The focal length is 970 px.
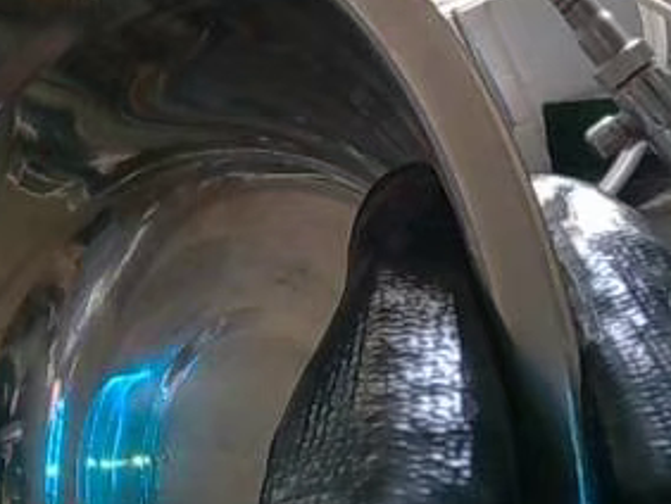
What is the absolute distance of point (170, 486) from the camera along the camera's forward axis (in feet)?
0.517

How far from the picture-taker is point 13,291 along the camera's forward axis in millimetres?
165

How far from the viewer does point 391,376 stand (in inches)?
2.45

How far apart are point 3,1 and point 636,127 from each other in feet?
0.931

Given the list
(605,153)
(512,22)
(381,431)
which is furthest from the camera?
(512,22)

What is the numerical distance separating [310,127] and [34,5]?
0.043 metres

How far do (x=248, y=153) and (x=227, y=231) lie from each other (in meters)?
0.014

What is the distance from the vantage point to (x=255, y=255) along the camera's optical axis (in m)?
0.151

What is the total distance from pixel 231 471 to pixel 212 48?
65 mm

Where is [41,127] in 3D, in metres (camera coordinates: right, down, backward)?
(-0.047, -0.020, -0.152)

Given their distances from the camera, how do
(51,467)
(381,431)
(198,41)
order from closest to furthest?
(381,431) < (198,41) < (51,467)

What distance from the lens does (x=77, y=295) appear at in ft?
0.542

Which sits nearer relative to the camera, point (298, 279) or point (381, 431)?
point (381, 431)

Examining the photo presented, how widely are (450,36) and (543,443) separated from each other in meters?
0.033

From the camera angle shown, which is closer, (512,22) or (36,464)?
(36,464)

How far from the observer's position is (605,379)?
6.4cm

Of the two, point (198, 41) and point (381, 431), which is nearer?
point (381, 431)

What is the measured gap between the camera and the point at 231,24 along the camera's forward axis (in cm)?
12.7

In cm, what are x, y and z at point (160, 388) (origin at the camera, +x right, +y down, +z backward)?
(-2.9, 2.2, -16.0)

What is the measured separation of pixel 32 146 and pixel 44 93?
0.035 feet

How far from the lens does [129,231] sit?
16.2cm

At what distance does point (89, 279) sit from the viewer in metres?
0.165

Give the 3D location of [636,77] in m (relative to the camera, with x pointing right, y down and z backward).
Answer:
(0.118, -0.068, -0.356)
